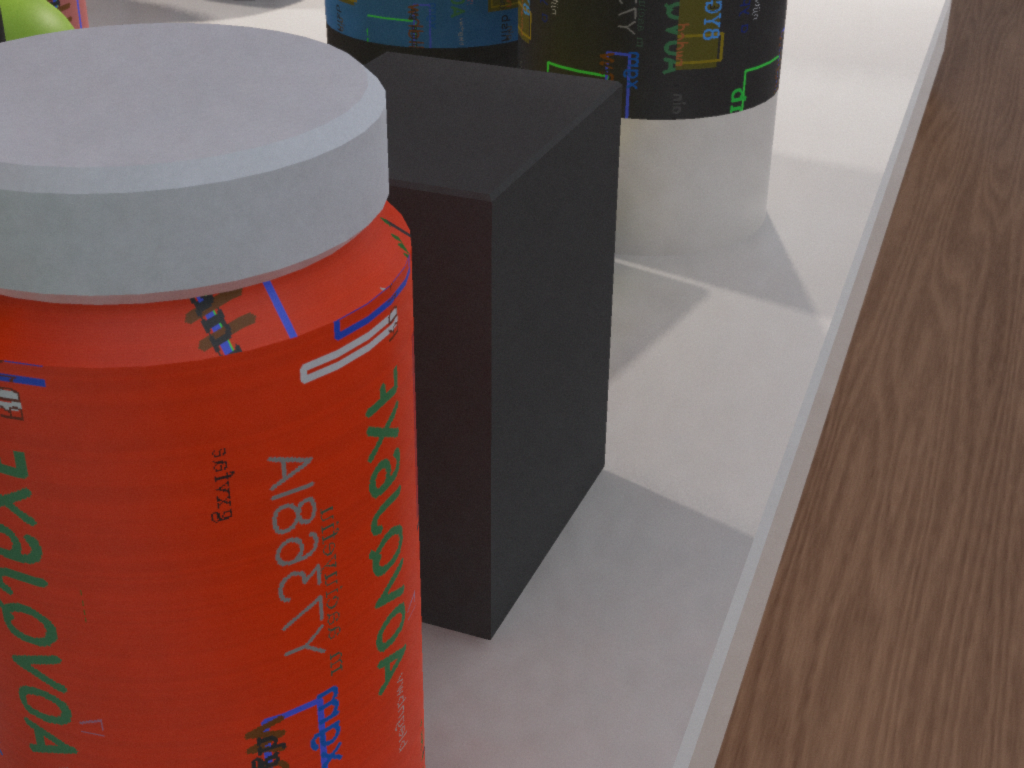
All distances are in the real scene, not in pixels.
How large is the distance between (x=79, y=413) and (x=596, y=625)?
13.6 centimetres

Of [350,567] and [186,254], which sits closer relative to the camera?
[186,254]

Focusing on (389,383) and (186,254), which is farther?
(389,383)

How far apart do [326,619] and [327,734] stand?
1.8 centimetres

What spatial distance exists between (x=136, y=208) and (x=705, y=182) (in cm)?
27.8

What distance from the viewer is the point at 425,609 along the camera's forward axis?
0.264 metres

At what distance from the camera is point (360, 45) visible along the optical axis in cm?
45.8

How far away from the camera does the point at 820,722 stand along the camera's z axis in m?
1.422

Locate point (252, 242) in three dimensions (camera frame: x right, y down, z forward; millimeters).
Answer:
(-27, -15, 150)

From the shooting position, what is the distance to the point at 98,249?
14.5cm

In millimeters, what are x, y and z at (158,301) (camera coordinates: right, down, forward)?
(-37, -9, 151)

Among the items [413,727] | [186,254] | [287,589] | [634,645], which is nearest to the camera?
[186,254]

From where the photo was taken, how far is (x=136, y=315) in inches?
5.93

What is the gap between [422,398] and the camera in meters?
0.243

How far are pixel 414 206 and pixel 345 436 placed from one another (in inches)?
2.70

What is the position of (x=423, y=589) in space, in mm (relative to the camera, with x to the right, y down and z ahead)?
(-16, 37, 262)

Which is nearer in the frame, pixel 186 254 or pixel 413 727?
pixel 186 254

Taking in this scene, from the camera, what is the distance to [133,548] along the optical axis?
160 millimetres

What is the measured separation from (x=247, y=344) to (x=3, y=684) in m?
0.059

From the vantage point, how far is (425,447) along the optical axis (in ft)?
0.811

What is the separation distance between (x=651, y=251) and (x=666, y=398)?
3.21 inches

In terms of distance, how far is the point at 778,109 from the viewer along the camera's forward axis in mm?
526

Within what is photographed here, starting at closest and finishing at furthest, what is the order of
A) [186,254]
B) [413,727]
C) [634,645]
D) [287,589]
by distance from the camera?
1. [186,254]
2. [287,589]
3. [413,727]
4. [634,645]
